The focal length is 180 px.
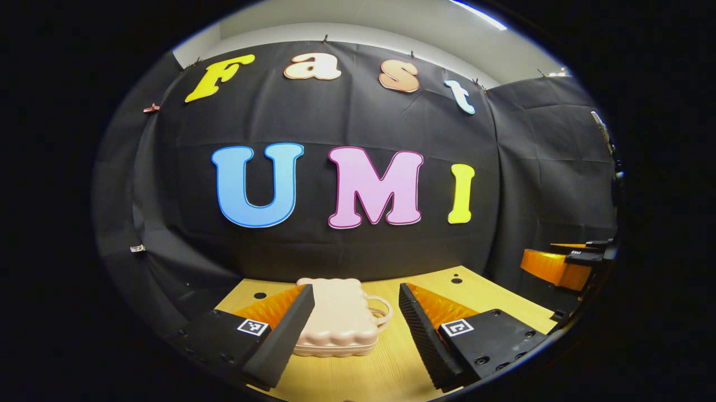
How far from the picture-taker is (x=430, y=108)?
0.67 metres

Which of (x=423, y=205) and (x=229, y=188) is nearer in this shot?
(x=229, y=188)

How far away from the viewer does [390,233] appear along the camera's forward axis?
688 mm

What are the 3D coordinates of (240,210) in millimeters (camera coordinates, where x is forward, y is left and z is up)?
(514, 410, -20)

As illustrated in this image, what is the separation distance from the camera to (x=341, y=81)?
554 mm

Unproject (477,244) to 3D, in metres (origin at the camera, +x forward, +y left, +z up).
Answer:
(0.840, -0.650, -0.250)

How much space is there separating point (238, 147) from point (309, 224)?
1.321 ft

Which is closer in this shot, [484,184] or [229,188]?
[229,188]

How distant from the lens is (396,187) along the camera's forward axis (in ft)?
2.16

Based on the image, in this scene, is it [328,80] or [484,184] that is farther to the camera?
[484,184]

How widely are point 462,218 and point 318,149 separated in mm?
715

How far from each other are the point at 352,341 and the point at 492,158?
112.1 centimetres

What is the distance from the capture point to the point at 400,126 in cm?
63.8

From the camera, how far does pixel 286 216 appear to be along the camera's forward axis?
567 millimetres

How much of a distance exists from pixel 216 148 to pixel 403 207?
29.23 inches

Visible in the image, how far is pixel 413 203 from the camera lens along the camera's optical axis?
0.68 m

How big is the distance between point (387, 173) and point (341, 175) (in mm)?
168

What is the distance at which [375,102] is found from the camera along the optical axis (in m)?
0.60

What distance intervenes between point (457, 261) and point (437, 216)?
0.36 metres

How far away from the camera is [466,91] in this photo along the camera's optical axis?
28.94 inches

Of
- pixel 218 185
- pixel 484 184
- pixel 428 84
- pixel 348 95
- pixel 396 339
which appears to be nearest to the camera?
pixel 396 339

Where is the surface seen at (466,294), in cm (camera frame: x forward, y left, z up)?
(57.6, -43.8, -42.7)

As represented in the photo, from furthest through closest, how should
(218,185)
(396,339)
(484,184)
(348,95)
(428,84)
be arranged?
1. (484,184)
2. (428,84)
3. (348,95)
4. (218,185)
5. (396,339)
